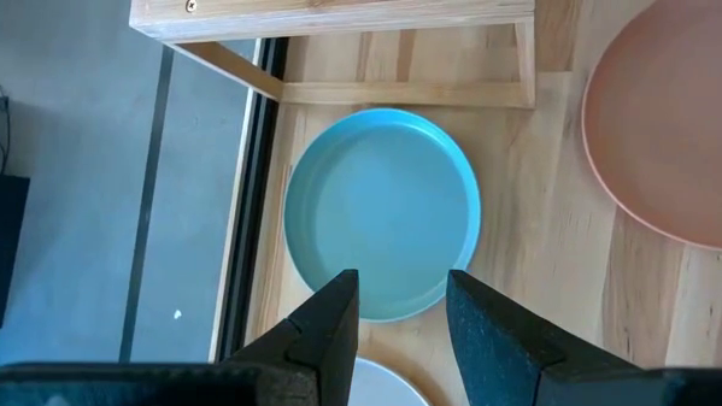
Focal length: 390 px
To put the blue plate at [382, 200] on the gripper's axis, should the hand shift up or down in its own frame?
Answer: down
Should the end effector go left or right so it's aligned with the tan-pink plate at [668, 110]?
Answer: right
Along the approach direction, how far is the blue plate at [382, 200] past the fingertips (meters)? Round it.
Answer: 0.25
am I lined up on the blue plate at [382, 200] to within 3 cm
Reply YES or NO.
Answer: NO
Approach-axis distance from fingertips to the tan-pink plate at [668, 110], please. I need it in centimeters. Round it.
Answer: 19
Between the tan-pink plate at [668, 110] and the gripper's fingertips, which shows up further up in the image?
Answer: the tan-pink plate at [668, 110]
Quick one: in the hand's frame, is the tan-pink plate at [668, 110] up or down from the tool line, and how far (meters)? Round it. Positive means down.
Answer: -0.04
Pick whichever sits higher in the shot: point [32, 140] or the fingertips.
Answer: point [32, 140]
